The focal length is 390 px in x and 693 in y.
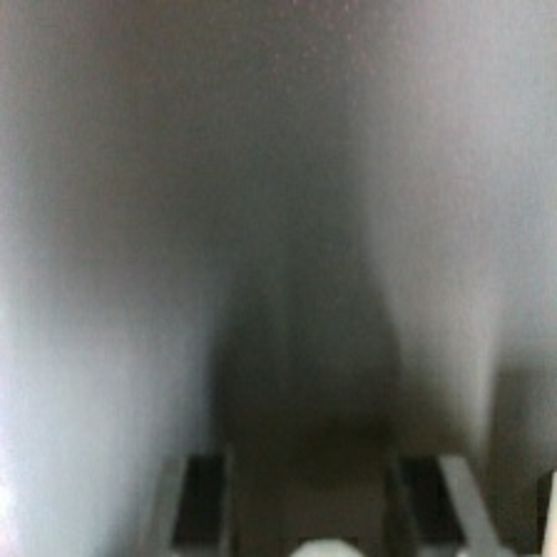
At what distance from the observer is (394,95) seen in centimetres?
7.6

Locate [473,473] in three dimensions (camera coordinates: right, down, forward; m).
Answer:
(0.046, 0.027, 0.096)

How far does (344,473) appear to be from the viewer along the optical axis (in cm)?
9.3

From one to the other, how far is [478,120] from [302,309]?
0.041 meters

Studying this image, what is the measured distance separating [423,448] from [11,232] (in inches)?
3.62

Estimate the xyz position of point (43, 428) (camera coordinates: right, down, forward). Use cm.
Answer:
(-5.2, 1.9, 8.5)

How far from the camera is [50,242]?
77mm

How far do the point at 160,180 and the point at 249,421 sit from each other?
3.5cm

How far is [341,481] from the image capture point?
0.307 ft

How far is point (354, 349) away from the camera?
0.087 m

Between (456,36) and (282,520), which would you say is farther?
(282,520)

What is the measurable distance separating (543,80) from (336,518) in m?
0.069

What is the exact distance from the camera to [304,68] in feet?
0.242

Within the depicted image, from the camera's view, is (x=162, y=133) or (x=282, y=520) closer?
(x=162, y=133)

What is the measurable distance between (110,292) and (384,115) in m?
0.058

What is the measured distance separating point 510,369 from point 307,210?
0.052 meters

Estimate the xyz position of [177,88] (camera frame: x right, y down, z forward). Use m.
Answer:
(-0.019, -0.019, 0.073)

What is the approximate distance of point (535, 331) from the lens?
89 mm

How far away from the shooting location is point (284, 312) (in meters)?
0.084

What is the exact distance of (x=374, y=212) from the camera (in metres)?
0.080
